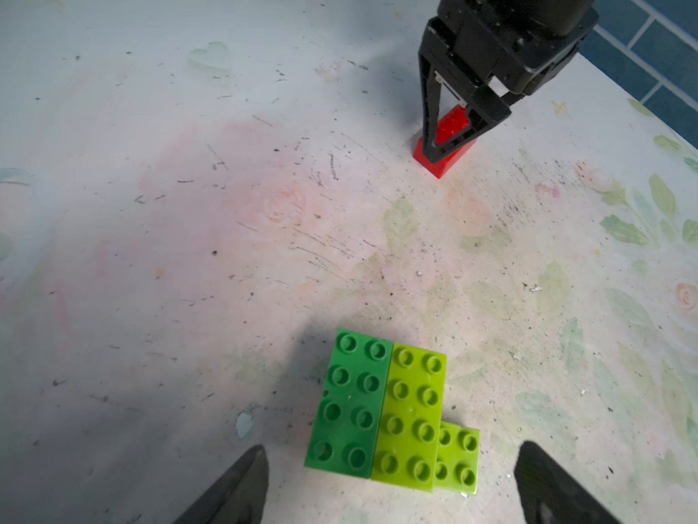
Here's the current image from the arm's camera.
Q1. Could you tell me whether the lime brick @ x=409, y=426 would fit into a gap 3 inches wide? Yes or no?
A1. yes

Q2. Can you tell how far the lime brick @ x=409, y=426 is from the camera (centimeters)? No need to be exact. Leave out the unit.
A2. 15

